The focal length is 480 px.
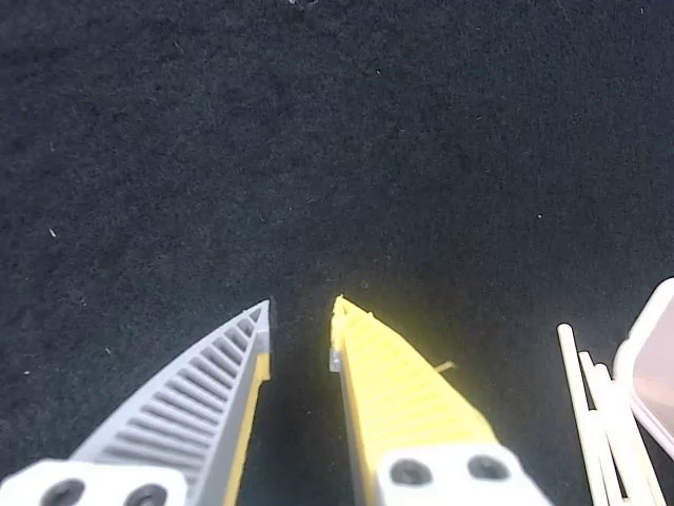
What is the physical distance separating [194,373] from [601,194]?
20.8 cm

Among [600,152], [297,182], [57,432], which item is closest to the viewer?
[57,432]

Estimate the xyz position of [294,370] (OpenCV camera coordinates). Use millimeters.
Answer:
(-11, 44, 170)

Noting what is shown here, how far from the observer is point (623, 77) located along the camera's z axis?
9.54 inches

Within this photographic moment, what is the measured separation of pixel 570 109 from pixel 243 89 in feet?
0.508

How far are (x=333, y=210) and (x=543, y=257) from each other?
10.0cm

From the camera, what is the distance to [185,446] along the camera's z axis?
0.274 ft

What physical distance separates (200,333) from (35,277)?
53 mm

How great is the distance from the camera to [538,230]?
0.213m

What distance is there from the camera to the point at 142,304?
0.157 metres

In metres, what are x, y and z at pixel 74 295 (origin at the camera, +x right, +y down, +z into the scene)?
(-0.079, 0.015, 0.152)

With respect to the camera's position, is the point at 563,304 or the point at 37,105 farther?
the point at 563,304

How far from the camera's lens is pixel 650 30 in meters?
0.254

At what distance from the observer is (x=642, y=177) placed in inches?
9.34

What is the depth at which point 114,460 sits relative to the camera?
3.07 inches

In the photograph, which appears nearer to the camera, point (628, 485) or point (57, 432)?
point (57, 432)

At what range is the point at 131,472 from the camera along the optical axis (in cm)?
7.0

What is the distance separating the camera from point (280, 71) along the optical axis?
183 mm

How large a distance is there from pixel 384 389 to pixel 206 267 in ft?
0.287

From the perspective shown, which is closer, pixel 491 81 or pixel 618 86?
pixel 491 81

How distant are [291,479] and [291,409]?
0.023 meters

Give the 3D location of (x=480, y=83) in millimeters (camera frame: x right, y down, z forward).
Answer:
(69, -72, 213)

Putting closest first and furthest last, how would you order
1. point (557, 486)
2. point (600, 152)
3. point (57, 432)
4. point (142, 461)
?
1. point (142, 461)
2. point (57, 432)
3. point (557, 486)
4. point (600, 152)
